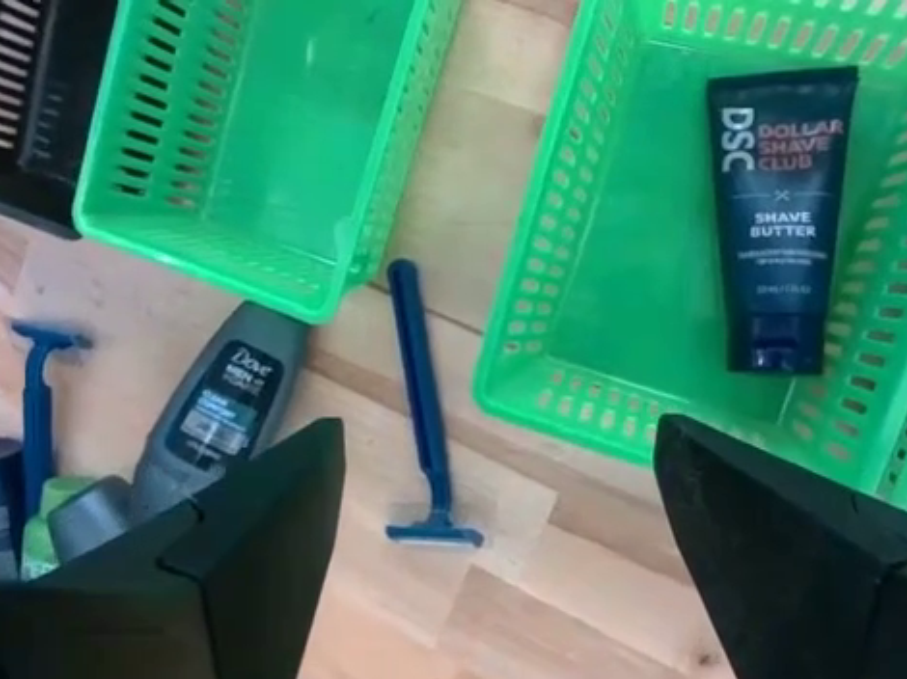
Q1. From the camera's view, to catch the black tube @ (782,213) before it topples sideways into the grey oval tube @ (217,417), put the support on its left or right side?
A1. left

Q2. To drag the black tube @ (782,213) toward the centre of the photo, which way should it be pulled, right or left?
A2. left

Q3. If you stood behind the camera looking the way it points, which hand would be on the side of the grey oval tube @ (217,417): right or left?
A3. left

